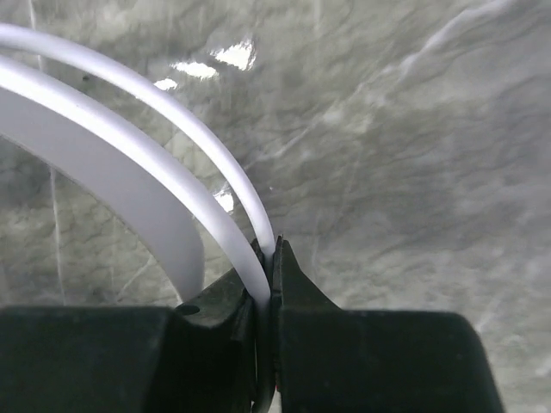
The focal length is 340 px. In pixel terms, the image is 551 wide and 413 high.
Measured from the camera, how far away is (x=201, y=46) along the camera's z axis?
0.141 metres

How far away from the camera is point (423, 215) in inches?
6.09

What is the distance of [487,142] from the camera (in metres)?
0.139

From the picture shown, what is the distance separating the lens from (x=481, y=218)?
0.497ft

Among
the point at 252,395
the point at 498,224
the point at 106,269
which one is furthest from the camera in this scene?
the point at 106,269

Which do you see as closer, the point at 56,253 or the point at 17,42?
the point at 17,42

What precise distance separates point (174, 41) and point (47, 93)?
0.081m

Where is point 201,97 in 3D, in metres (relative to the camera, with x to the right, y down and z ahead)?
(-0.035, -0.047, 0.149)

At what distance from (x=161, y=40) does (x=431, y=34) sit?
0.358ft

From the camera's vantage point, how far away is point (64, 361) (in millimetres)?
31

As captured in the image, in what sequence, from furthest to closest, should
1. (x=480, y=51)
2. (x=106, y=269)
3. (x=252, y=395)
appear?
(x=106, y=269), (x=480, y=51), (x=252, y=395)

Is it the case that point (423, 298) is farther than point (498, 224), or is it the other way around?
point (423, 298)

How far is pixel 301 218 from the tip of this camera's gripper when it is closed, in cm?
2.4

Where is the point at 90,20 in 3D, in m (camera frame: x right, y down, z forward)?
(-0.082, -0.079, 0.143)

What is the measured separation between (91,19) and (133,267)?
0.407 feet

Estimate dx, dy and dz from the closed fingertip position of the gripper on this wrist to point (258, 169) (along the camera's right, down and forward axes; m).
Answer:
(-0.005, -0.035, 0.009)

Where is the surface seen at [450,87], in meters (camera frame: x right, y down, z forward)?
(0.067, -0.047, 0.133)

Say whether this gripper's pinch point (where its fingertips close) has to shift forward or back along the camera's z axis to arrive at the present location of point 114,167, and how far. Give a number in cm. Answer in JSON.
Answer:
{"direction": "back", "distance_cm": 4.1}

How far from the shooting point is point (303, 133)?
0.149m

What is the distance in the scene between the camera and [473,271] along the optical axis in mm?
162

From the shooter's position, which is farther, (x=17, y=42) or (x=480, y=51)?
(x=480, y=51)

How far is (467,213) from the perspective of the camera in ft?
0.498

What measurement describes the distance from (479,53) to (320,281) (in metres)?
0.122

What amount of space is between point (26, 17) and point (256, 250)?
144 mm

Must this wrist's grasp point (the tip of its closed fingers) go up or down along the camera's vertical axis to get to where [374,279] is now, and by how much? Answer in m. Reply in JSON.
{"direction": "down", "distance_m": 0.019}

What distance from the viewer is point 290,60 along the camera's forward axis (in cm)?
13.8

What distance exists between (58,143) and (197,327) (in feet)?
0.292
